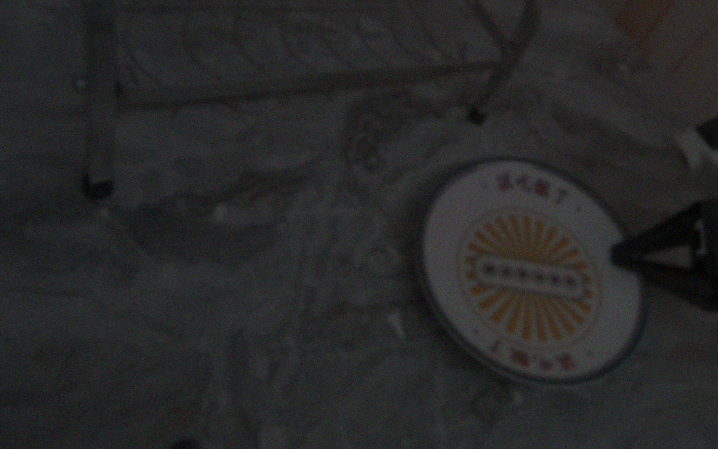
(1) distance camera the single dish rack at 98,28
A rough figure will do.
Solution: about 307 millimetres
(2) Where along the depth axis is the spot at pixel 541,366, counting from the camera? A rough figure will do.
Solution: about 389 millimetres
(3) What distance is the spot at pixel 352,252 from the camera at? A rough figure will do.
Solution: about 426 millimetres
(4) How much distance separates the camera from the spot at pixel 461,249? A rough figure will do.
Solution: about 432 millimetres
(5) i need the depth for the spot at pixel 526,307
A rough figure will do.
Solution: about 418 millimetres
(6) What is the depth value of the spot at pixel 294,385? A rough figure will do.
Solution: about 367 millimetres
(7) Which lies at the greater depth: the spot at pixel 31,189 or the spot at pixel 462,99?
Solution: the spot at pixel 462,99
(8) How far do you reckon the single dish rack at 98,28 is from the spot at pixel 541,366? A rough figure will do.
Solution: about 312 millimetres
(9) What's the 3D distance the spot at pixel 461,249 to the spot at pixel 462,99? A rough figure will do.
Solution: about 181 millimetres
